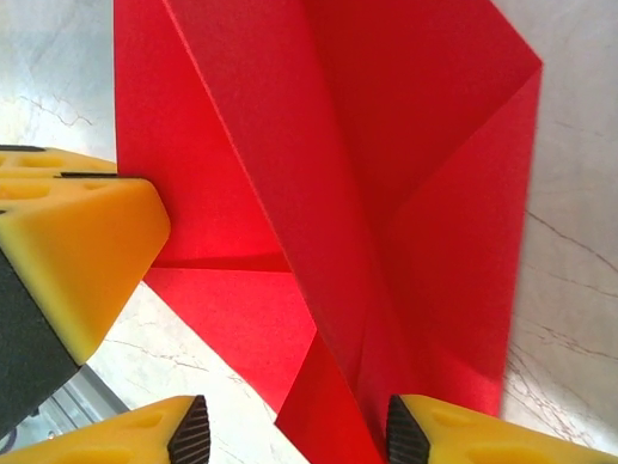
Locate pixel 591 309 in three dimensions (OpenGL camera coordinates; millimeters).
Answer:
(53, -14, -89)

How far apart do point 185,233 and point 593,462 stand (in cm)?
11.2

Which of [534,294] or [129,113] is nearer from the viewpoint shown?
[534,294]

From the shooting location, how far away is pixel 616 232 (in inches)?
3.28

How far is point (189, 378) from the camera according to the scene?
198mm

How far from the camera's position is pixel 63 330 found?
91 millimetres

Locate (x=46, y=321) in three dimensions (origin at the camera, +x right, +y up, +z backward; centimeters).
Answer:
(-5.2, -1.7, -8.9)

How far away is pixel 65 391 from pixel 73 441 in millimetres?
303

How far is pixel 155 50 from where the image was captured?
0.409ft

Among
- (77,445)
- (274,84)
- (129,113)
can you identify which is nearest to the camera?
(77,445)

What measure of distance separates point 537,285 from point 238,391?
12.0 cm

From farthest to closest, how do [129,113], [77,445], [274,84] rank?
[129,113] → [274,84] → [77,445]

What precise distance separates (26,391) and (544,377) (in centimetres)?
10.7

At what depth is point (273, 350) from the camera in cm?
14.7

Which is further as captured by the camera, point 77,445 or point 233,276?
point 233,276

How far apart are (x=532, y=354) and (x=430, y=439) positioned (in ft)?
0.134

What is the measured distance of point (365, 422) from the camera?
0.315ft

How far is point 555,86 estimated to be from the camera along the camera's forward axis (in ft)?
0.274

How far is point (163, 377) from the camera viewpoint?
21.5 centimetres

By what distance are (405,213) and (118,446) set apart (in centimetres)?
7.2

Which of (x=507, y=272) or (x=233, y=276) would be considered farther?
(x=233, y=276)

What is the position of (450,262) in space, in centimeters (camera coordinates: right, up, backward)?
(3.0, -0.7, -10.3)

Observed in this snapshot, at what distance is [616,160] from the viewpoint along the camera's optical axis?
8.1cm
